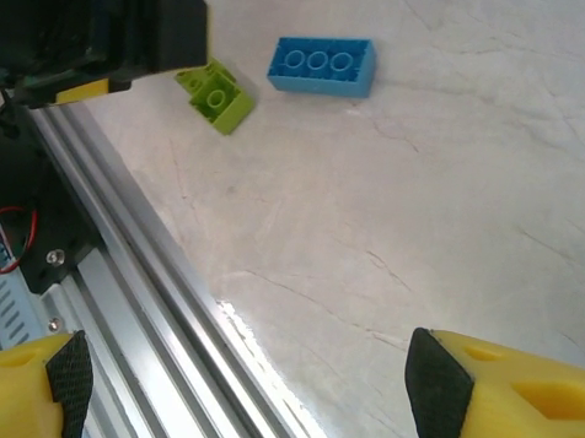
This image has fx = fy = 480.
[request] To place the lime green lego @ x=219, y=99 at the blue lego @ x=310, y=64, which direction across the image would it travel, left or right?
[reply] Right.
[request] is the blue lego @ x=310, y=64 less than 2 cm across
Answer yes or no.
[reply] No.
